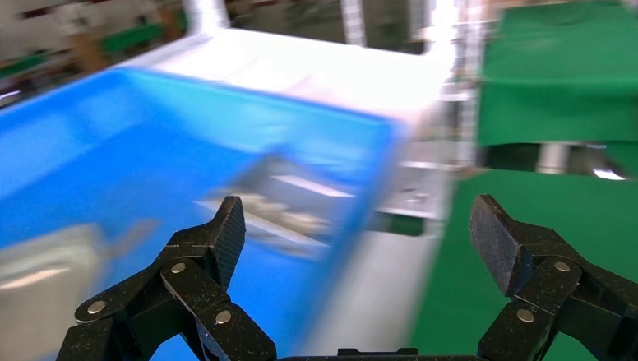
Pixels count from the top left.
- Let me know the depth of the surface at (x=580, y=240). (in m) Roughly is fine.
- Roughly 0.60 m
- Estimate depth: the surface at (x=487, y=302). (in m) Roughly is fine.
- Roughly 0.53 m
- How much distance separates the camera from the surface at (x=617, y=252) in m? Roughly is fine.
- Roughly 0.56 m
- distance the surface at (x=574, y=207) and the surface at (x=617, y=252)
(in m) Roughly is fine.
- Roughly 0.12 m
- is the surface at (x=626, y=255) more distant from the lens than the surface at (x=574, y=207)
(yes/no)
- No
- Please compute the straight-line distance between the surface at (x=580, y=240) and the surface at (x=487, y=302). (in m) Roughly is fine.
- Roughly 0.22 m
